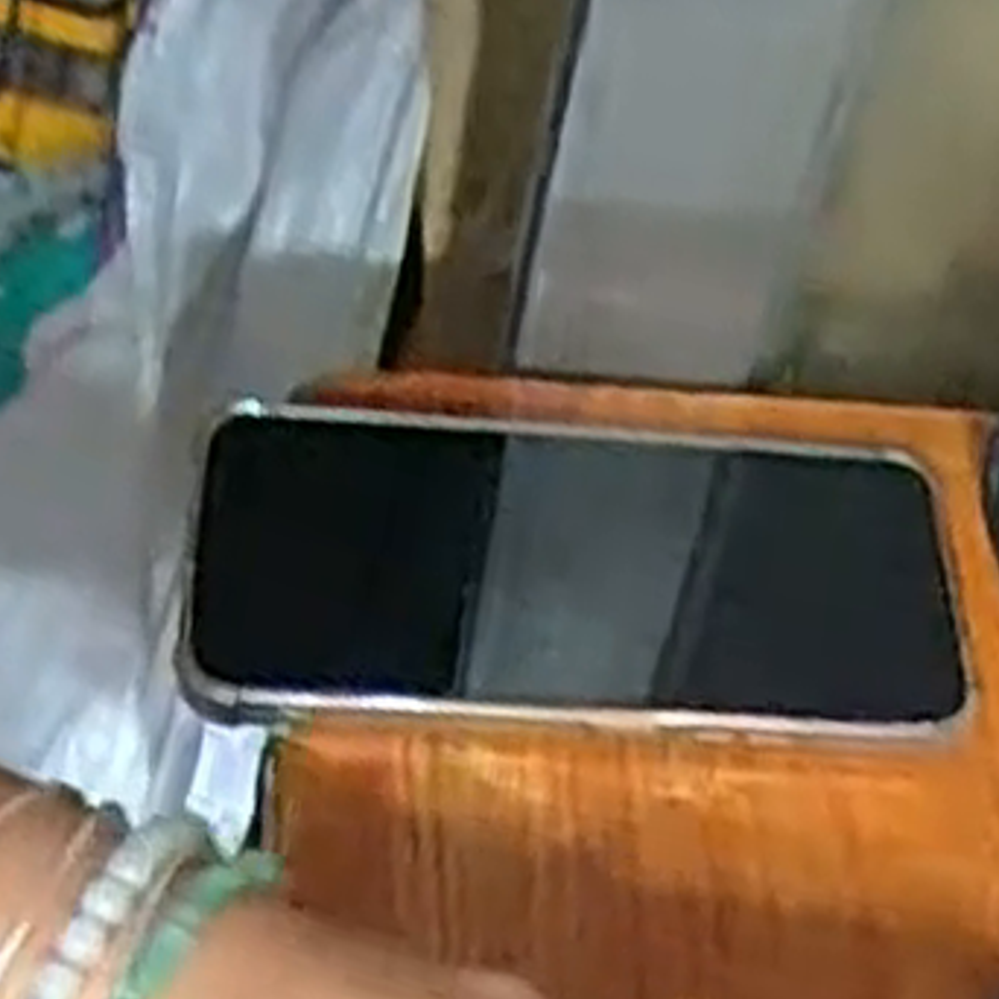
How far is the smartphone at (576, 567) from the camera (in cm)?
47.2
